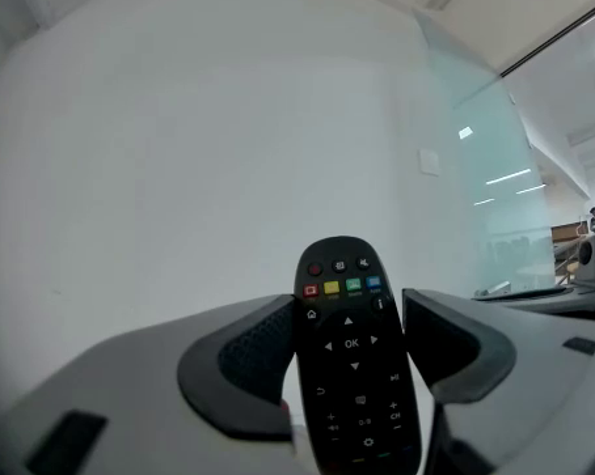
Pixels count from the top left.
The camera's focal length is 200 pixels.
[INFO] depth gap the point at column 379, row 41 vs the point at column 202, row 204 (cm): 8.8
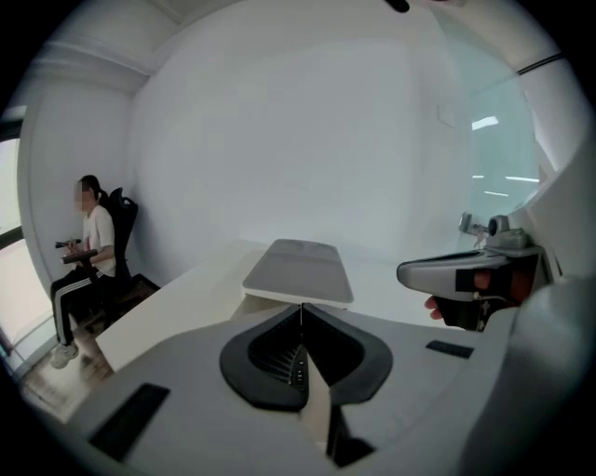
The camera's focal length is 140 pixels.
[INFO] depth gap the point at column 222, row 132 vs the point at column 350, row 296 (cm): 26.1
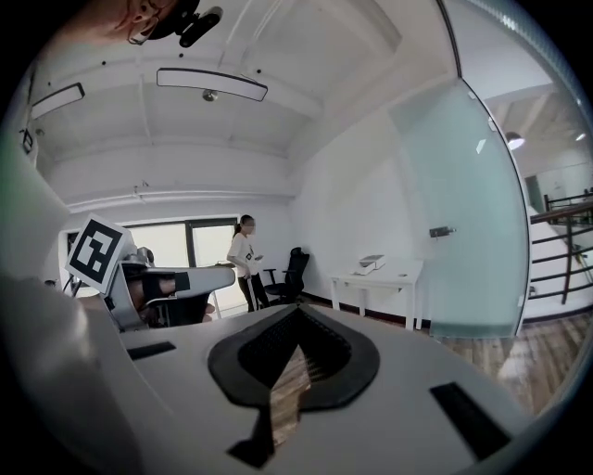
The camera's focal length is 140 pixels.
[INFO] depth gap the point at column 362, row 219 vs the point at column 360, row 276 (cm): 50.0
